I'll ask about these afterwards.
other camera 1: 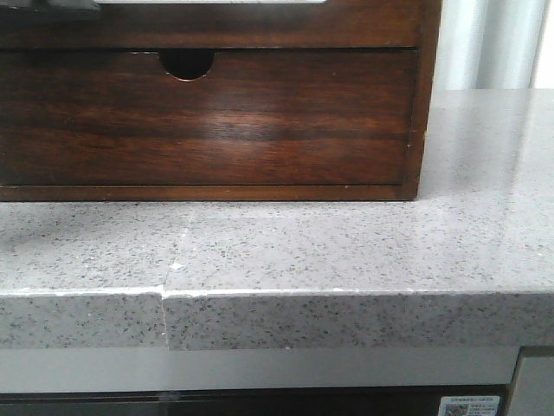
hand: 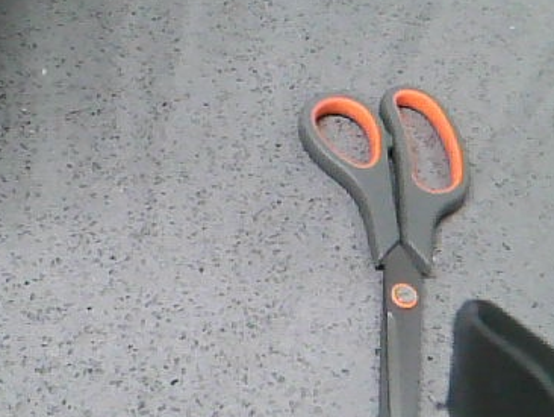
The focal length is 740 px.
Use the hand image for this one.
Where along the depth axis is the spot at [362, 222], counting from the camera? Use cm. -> 32.8cm.
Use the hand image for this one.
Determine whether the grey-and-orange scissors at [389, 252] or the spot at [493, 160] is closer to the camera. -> The grey-and-orange scissors at [389, 252].
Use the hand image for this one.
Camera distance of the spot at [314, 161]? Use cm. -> 34.2cm.
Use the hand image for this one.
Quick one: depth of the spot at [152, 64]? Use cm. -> 35.8cm.
